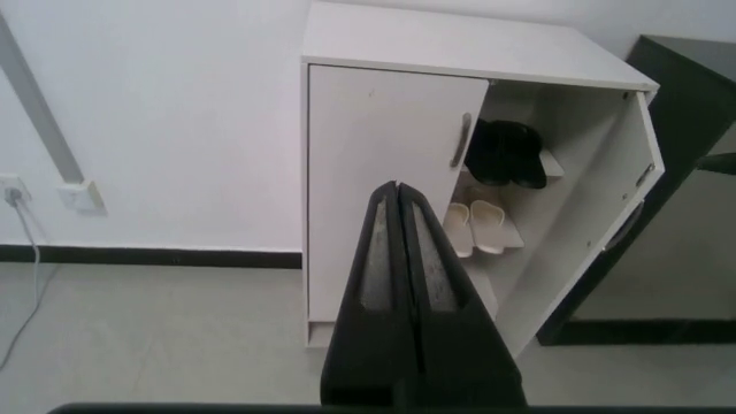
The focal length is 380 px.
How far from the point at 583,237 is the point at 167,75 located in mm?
822

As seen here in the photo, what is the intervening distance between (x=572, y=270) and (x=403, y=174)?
37.9 centimetres

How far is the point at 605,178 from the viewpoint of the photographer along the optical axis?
0.60 meters

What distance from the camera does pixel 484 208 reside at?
0.86 meters

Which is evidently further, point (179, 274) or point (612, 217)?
point (179, 274)

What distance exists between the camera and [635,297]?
896mm

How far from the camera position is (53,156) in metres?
0.80

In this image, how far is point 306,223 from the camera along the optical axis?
617 millimetres

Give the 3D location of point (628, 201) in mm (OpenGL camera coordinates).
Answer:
(391, 11, -552)

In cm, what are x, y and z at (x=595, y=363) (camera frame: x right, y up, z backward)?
(62.5, -42.1, -100.9)

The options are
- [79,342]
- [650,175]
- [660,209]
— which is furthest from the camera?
[79,342]

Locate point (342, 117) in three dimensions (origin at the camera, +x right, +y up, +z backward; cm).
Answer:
(-3.1, 12.0, -49.1)

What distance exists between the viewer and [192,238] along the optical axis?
1.01m

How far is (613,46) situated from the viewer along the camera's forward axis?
2.405 ft

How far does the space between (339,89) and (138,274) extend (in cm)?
89.1

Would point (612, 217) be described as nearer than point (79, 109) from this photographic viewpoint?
Yes

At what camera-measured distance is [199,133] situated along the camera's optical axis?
2.623 feet

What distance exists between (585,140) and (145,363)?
105.2 cm

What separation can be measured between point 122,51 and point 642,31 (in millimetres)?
981

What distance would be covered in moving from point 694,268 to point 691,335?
391mm

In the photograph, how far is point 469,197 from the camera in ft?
2.96

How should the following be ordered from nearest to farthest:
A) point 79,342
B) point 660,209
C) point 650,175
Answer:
point 650,175
point 660,209
point 79,342

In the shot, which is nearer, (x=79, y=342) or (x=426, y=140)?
(x=426, y=140)
